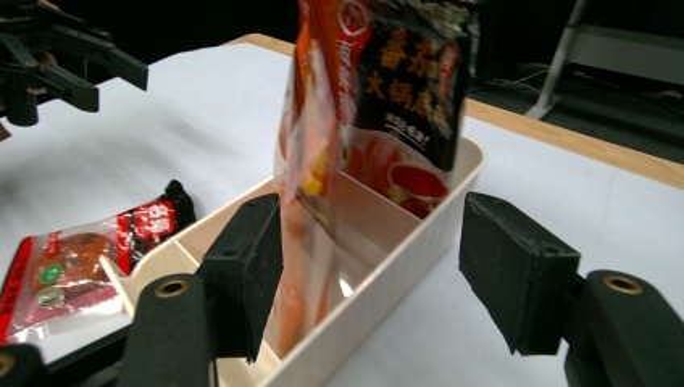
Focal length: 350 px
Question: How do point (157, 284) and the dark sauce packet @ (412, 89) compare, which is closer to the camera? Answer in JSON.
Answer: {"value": "point (157, 284)"}

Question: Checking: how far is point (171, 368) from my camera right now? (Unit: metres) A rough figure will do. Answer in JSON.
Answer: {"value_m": 0.05}

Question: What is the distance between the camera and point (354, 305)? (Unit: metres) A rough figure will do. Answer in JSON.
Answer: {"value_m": 0.18}

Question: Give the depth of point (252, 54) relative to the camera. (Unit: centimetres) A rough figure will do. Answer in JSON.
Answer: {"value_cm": 63}

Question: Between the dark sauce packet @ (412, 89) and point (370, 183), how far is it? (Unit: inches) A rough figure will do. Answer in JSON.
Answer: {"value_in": 3}

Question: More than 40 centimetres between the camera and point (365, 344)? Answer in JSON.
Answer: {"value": false}

